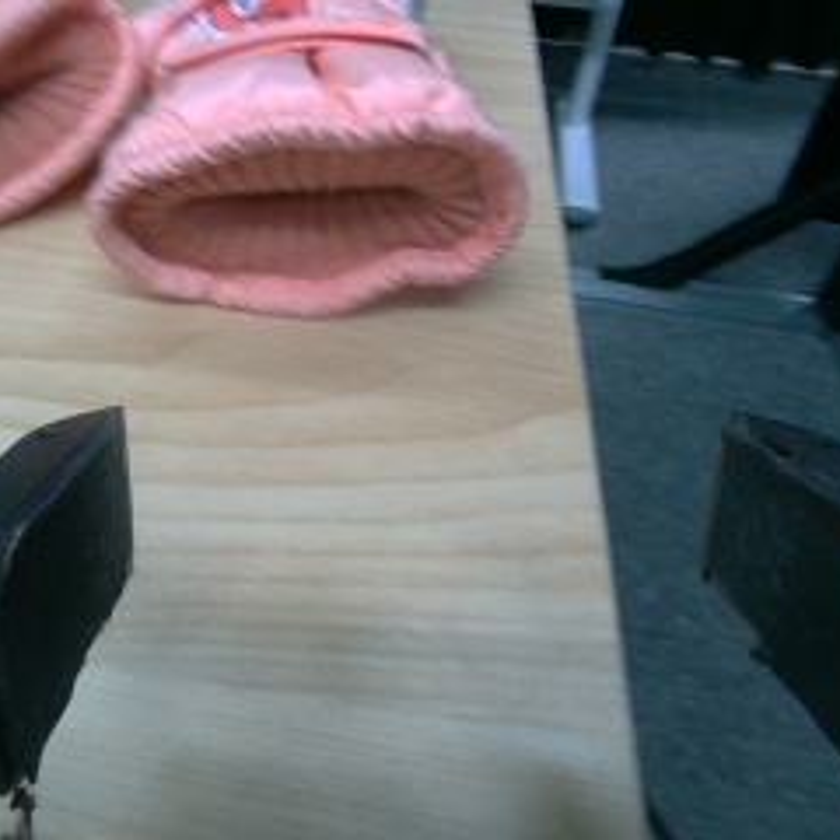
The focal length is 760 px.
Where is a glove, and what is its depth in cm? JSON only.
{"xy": [309, 183], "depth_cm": 16.7}
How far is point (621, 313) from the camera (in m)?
1.179
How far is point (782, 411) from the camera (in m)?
1.047
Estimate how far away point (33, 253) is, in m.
0.203
